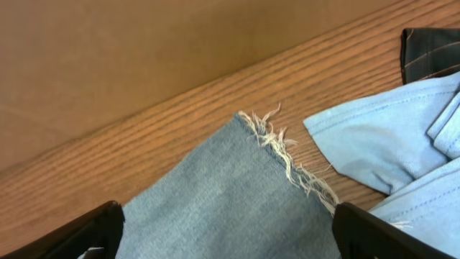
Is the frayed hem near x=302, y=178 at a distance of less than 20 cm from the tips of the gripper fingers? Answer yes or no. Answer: yes
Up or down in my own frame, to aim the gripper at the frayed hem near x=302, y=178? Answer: down
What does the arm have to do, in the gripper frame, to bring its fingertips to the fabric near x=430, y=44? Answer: right 16.7 cm, up 5.5 cm and forward 13.3 cm
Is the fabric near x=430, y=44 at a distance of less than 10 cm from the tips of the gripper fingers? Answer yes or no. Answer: no
